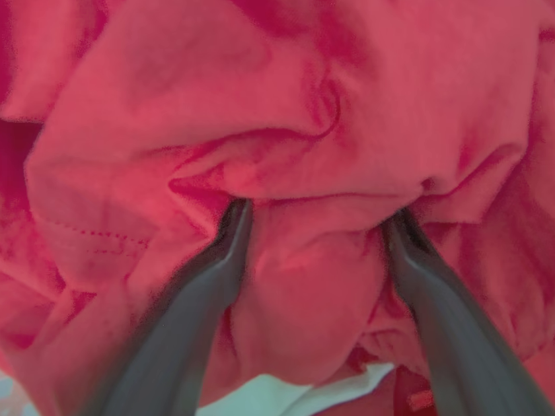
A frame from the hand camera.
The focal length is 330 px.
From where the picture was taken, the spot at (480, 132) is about 8 cm away.
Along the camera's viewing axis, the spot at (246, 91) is 8 cm out.
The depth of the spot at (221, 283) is 8 cm.
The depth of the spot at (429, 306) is 7 cm.
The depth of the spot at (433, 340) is 7 cm.
